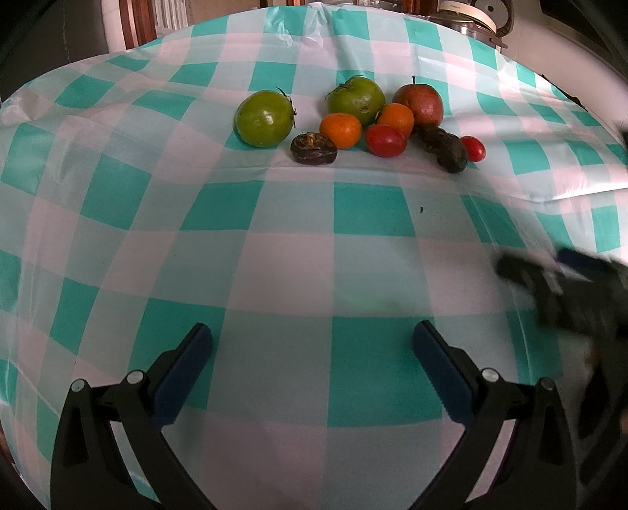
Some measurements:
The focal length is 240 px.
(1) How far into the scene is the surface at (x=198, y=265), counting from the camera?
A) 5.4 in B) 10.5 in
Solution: A
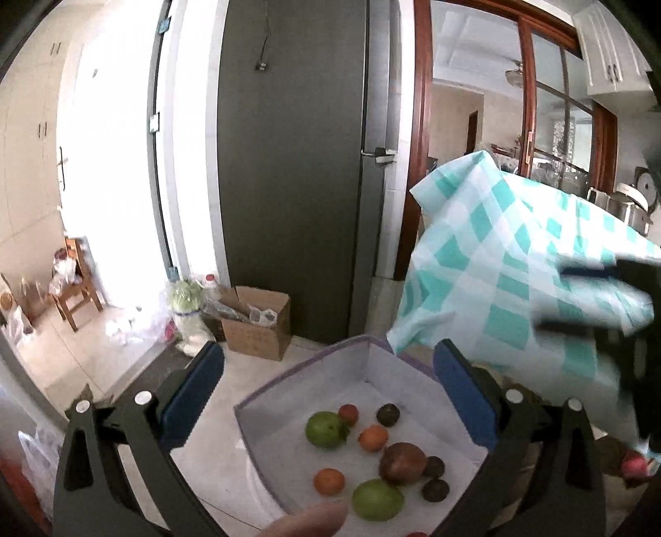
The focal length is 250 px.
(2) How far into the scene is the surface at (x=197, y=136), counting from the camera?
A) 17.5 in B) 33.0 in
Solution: B
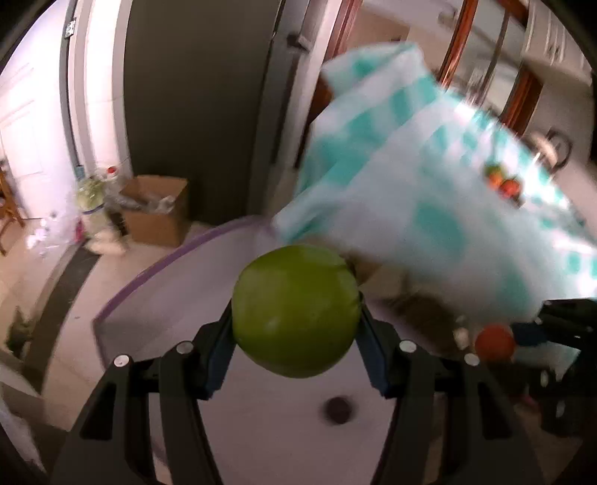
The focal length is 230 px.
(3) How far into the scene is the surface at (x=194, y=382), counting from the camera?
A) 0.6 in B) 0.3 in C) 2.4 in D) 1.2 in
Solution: C
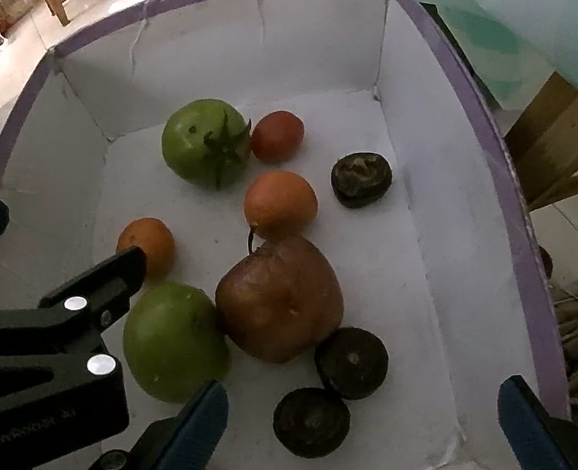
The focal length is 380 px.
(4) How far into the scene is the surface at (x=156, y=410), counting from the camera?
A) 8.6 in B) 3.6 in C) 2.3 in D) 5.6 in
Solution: A
